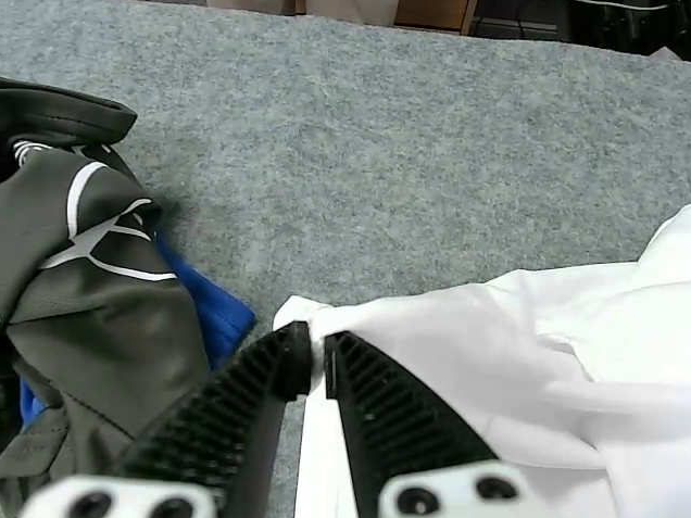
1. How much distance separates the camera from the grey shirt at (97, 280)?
9 inches
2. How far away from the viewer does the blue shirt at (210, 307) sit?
10 inches
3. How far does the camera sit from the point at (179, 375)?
9 inches
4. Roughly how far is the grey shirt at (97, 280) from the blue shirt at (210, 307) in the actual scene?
2 inches
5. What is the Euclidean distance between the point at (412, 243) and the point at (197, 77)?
8 inches
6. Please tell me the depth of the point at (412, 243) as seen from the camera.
11 inches
